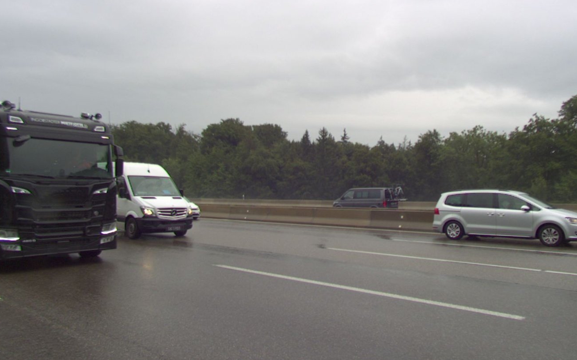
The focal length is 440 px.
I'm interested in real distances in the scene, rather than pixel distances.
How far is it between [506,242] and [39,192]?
12.9 metres

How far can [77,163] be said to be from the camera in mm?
10664

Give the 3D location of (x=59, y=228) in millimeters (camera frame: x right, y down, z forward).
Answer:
(-4684, 965, 9232)

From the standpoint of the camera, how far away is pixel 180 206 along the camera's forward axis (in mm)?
15511

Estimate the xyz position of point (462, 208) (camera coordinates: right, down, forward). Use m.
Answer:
(5.78, 0.94, 14.37)

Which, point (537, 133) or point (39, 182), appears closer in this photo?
point (39, 182)

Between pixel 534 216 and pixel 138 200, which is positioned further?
pixel 138 200

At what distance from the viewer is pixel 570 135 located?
214 ft

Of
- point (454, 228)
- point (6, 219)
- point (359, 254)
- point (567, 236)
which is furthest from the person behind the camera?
point (454, 228)

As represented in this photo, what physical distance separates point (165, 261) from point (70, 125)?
6.26 meters

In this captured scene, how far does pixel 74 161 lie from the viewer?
1065 centimetres

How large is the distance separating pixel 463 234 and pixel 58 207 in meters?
11.9

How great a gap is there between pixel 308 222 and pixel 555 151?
5667cm

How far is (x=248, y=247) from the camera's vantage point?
12.4 metres

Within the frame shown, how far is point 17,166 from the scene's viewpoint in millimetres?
10654

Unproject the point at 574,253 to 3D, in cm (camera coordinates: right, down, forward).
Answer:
(721, 181, 1082)

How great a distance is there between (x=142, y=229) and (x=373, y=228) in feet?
33.8

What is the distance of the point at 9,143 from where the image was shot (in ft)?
34.3

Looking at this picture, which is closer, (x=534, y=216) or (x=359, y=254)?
(x=359, y=254)

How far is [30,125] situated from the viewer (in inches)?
356

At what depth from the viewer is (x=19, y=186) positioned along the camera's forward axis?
8744 mm

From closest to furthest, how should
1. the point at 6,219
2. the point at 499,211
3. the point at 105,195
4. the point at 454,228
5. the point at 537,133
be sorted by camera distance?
1. the point at 6,219
2. the point at 105,195
3. the point at 499,211
4. the point at 454,228
5. the point at 537,133

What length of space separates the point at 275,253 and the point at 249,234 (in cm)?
580
